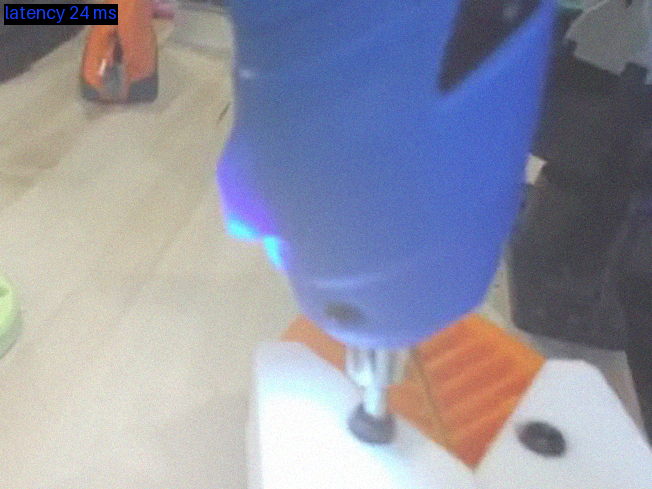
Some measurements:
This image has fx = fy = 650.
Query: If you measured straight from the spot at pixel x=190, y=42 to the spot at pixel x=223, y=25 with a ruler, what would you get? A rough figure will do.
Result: About 50 millimetres
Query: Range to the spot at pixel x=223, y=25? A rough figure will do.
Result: About 818 millimetres
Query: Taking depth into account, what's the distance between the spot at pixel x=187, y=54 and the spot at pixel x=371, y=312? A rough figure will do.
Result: About 762 millimetres
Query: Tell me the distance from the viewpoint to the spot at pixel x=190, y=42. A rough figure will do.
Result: About 836 millimetres
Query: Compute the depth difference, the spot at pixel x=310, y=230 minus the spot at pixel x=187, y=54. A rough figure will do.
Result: About -706 millimetres
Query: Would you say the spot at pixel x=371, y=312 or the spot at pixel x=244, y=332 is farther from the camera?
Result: The spot at pixel x=244, y=332
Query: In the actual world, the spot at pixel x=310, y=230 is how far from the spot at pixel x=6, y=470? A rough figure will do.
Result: About 275 millimetres
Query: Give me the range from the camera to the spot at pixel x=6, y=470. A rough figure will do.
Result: About 298 millimetres
